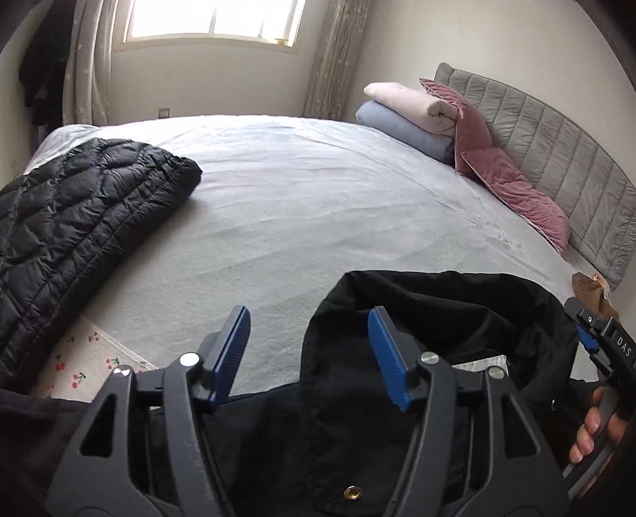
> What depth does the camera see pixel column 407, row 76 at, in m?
1.449m
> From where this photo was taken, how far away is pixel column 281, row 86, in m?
1.646m
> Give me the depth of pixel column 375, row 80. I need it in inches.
66.2in
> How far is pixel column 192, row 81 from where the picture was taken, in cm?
125.6cm
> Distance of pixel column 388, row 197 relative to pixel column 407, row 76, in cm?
172.3cm
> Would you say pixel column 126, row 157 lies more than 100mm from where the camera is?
Yes
